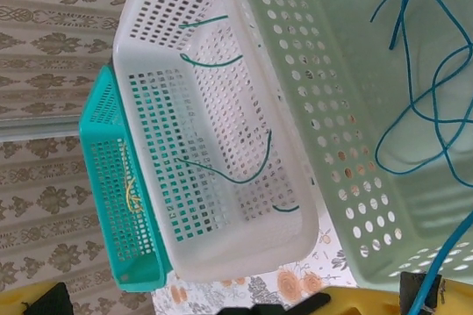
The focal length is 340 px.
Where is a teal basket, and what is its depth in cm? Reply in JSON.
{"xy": [140, 266], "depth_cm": 66.3}
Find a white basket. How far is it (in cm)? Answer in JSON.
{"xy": [211, 117], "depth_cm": 49.7}
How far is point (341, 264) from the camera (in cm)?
35.7
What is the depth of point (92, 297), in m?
0.825
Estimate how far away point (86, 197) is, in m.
0.870
